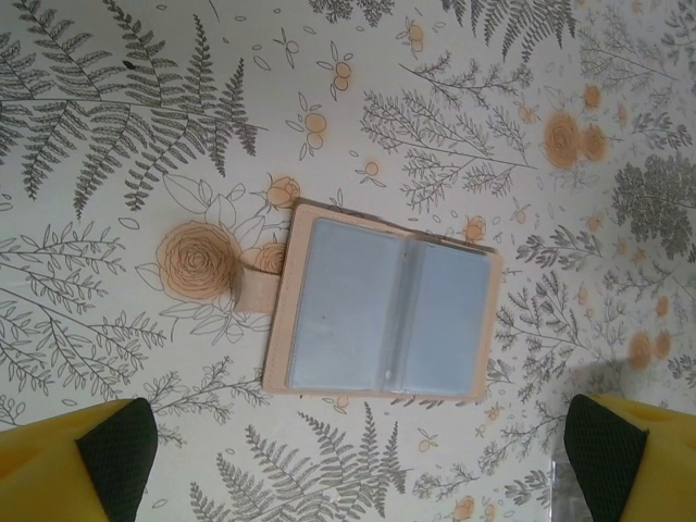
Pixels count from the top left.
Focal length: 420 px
<question>How far does the camera sit from pixel (449, 467)?
A) 15 cm B) 29 cm</question>
<answer>B) 29 cm</answer>
<question>Camera-to-pixel (574, 405) range?
A) 14 cm B) 9 cm</question>
<answer>B) 9 cm</answer>
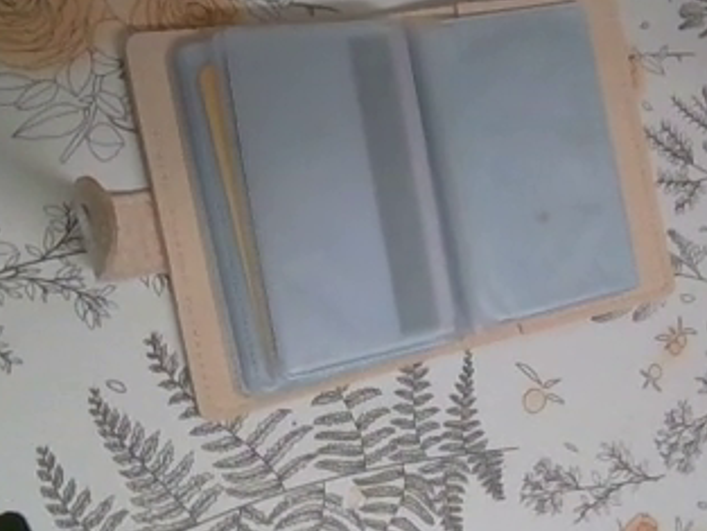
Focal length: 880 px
<question>How far does the camera sit from pixel (109, 527)?
A) 23 cm B) 13 cm C) 42 cm</question>
<answer>A) 23 cm</answer>
<question>Camera-to-pixel (267, 236) range?
A) 37 cm B) 57 cm C) 24 cm</question>
<answer>C) 24 cm</answer>
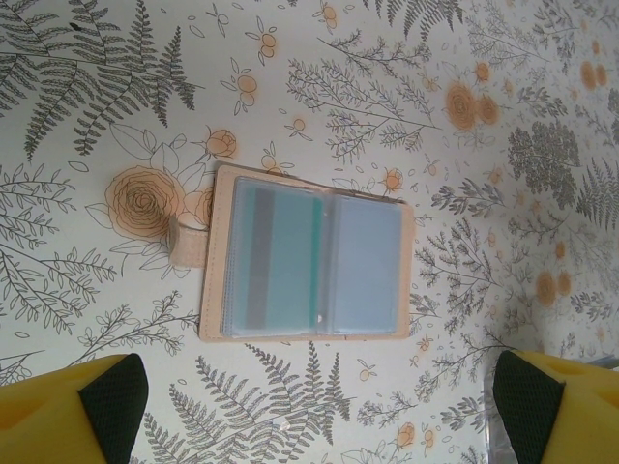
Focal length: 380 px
<question>How far does the camera sit from pixel (213, 96)?
A) 23 cm B) 11 cm</question>
<answer>A) 23 cm</answer>
<question>Camera-to-pixel (96, 160) range?
A) 38 cm B) 19 cm</question>
<answer>B) 19 cm</answer>
